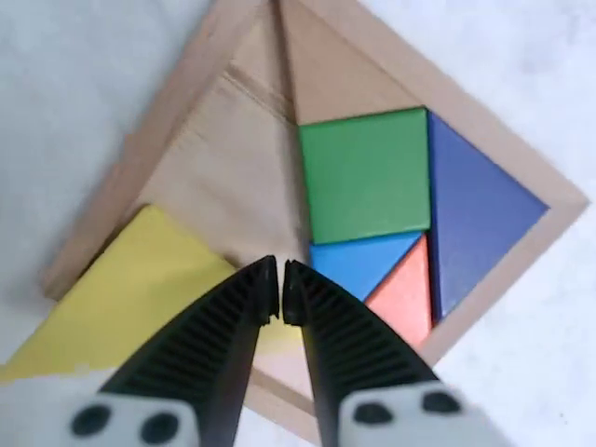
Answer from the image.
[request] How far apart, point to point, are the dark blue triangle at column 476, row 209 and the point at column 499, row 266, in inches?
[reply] About 0.8in.
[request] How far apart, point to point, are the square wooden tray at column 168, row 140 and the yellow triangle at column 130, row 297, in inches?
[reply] About 1.9in.
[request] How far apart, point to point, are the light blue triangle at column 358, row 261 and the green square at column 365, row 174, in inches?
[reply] About 1.1in.
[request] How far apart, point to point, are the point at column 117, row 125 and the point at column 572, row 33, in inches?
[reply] About 5.1in.
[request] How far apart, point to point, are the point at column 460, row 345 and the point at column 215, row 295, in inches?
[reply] About 3.3in.
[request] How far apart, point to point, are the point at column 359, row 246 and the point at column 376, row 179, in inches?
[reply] About 0.8in.
